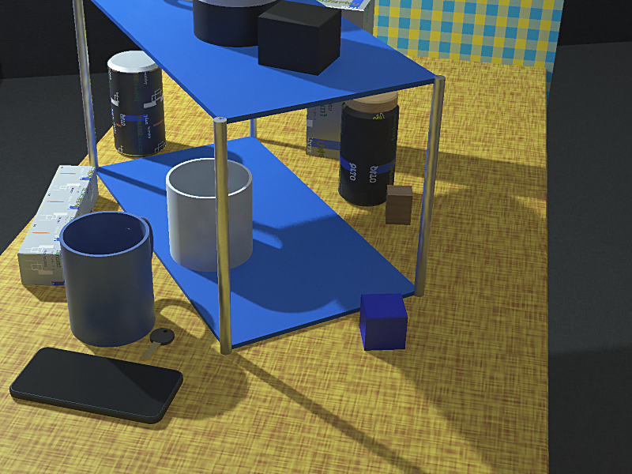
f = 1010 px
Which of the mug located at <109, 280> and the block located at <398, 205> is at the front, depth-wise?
mug
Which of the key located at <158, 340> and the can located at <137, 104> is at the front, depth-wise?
key
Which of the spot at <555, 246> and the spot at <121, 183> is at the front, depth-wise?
spot at <121, 183>
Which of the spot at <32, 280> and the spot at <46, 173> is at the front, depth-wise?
spot at <32, 280>
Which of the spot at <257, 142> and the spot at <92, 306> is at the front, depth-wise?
spot at <92, 306>
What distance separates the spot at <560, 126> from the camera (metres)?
3.26
